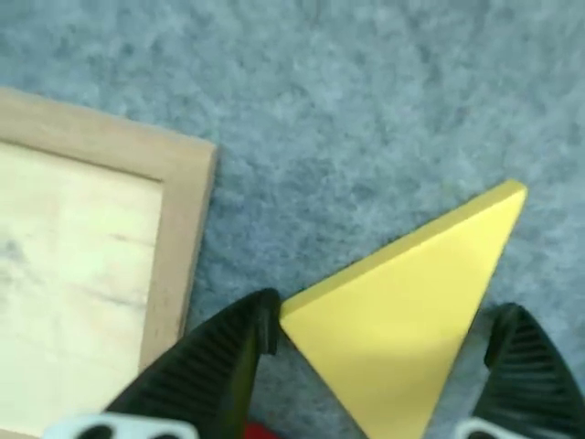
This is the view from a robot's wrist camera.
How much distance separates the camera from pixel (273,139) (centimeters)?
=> Approx. 9.9cm.
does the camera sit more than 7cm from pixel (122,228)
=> Yes.
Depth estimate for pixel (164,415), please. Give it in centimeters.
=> Approx. 7.7cm.
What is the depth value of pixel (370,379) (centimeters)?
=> Approx. 11.7cm.
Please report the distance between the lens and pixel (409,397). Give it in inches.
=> Approx. 4.7in.
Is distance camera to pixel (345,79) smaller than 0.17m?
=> Yes.
